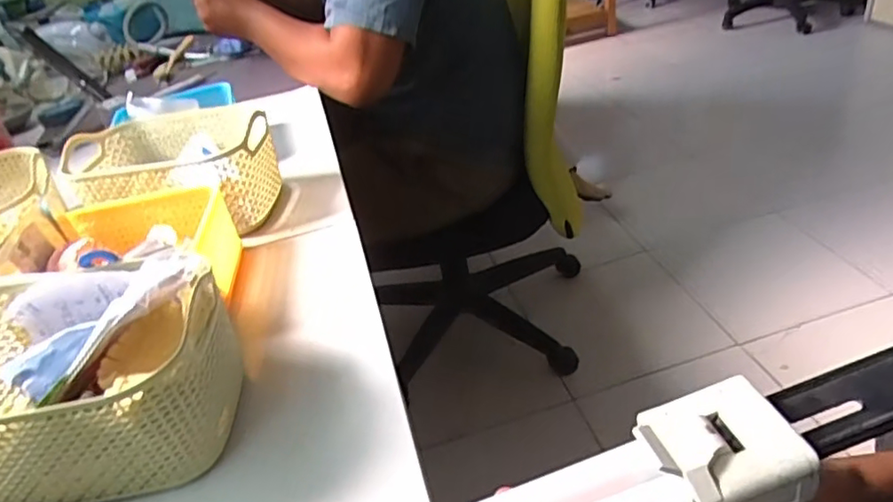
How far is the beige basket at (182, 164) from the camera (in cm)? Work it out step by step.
Endpoints: (62, 147), (282, 183)
Actual size ≈ 20.6 cm
Size in pixels = √((282 - 62)² + (183 - 147)²) = 223 px
Focal length ≈ 600 px
Depth = focal length · actual size / size in pixels = 600 · 20.6 / 223 = 55.4 cm
